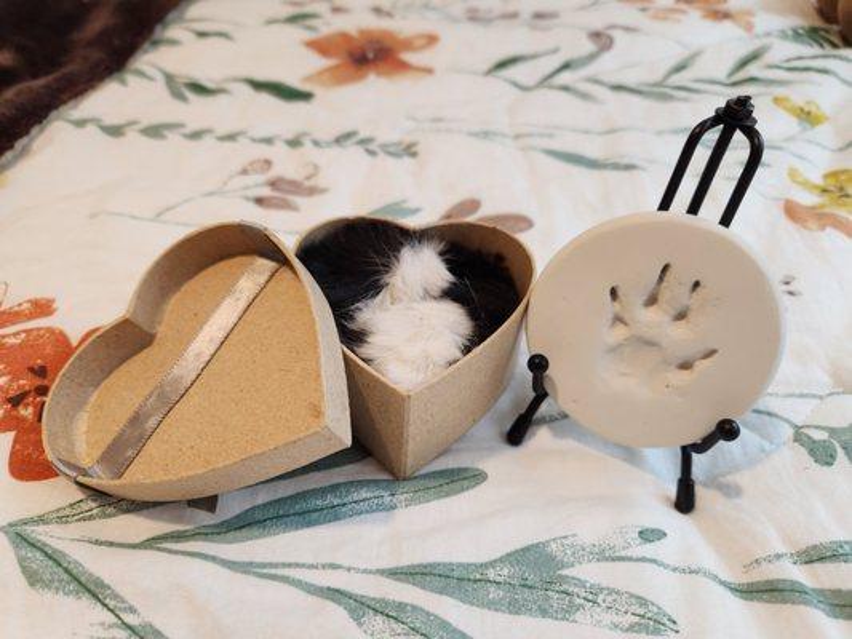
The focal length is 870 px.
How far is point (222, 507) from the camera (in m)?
0.278
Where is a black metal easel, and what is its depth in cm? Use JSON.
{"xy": [731, 125], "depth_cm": 25.6}
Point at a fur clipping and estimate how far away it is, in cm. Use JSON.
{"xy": [408, 296], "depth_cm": 29.8}
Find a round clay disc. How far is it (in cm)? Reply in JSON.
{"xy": [657, 328], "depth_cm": 26.8}
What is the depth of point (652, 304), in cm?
27.0
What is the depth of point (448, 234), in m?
0.324
